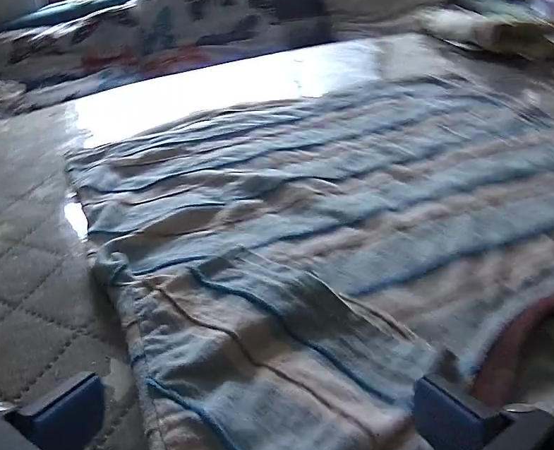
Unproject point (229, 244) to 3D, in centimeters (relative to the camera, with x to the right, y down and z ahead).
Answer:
(-2.8, 1.1, 31.1)

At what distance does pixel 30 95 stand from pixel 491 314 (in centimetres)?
183.3

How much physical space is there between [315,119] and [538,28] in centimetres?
41.9

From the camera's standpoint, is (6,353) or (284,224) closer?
(6,353)

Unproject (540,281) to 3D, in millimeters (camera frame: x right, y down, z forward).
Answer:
(137, 28, 246)

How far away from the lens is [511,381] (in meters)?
0.191

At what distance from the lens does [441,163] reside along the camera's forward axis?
0.380 meters

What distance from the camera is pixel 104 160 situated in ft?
1.421

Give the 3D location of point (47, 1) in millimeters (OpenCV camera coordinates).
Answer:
(-1010, -1007, 2030)

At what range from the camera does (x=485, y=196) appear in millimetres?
328

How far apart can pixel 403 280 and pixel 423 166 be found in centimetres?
14.7

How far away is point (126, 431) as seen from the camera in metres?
0.199

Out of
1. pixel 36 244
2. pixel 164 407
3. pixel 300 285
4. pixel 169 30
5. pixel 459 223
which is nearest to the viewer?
pixel 164 407

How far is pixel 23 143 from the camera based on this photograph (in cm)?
53.2

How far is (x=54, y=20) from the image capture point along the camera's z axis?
1.854 m

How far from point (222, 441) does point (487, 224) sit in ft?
0.678

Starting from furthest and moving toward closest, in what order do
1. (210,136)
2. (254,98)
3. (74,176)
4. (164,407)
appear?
(254,98) → (210,136) → (74,176) → (164,407)

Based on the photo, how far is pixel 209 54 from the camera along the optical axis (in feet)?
6.353

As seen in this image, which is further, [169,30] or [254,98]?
[169,30]

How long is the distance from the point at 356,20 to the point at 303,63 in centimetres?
168.1

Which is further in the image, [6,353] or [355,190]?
[355,190]

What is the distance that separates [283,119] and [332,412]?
1.157 ft

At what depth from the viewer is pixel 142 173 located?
16.31 inches
